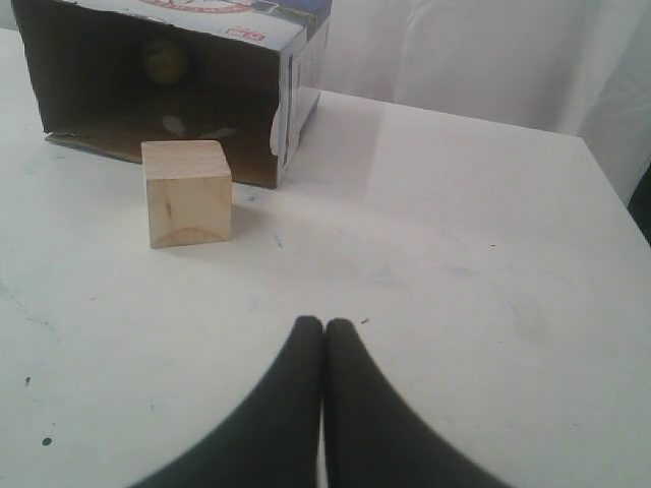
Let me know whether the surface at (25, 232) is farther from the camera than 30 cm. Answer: Yes.
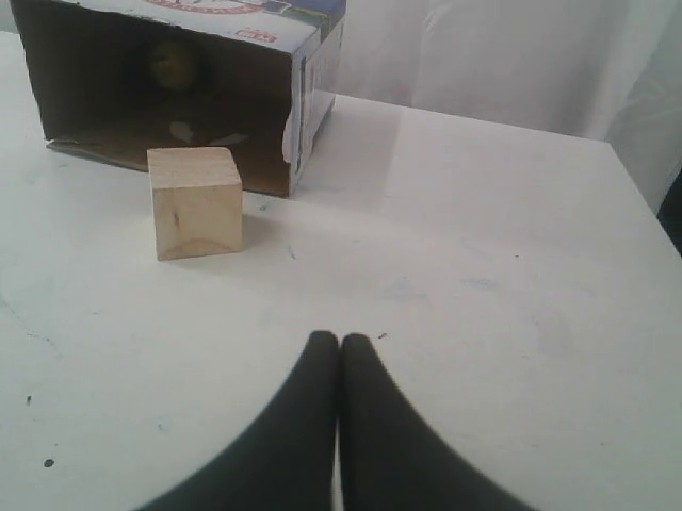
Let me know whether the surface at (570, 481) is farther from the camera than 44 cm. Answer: No.
